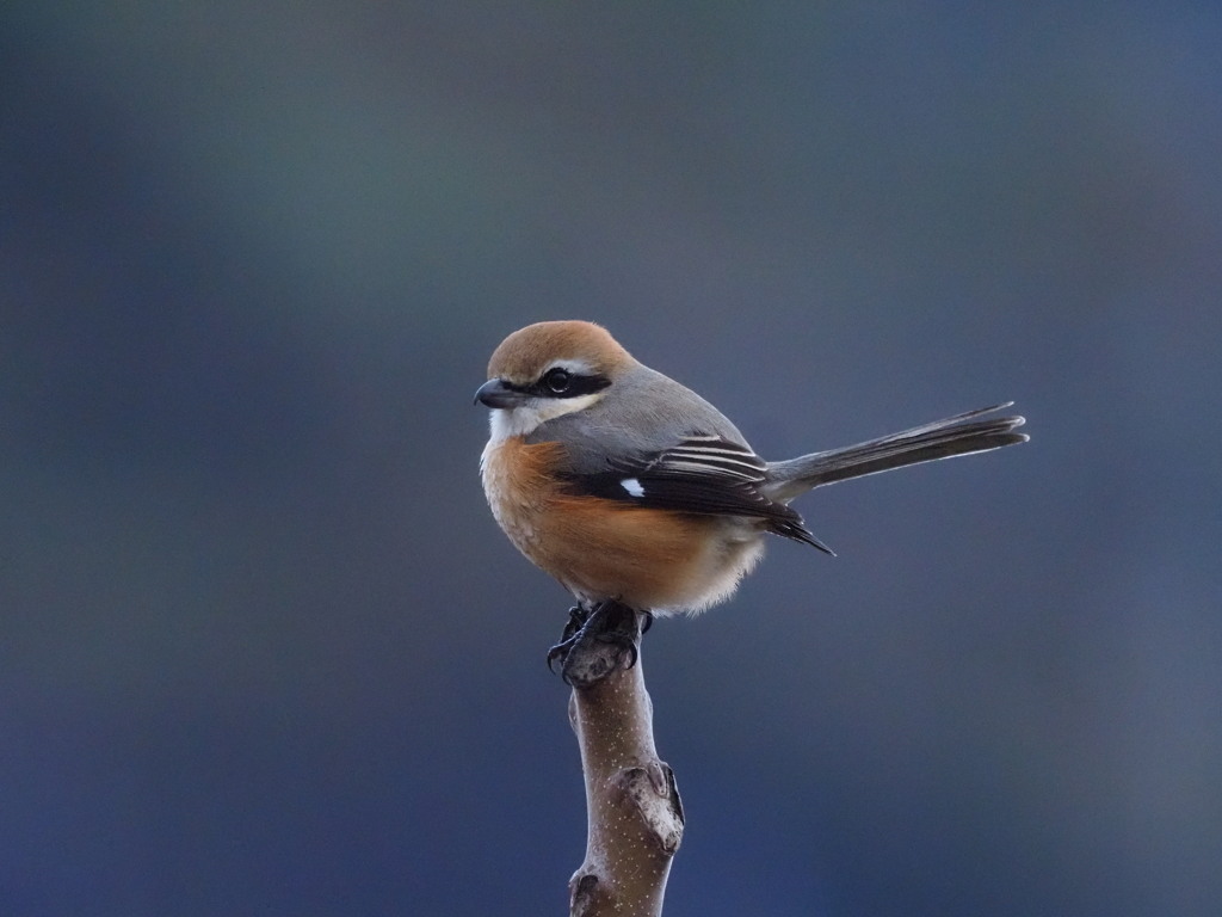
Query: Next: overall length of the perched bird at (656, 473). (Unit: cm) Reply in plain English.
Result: It's about 17.0 cm long.
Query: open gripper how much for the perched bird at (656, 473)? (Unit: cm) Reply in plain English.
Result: The perched bird at (656, 473): about 7.4 cm.
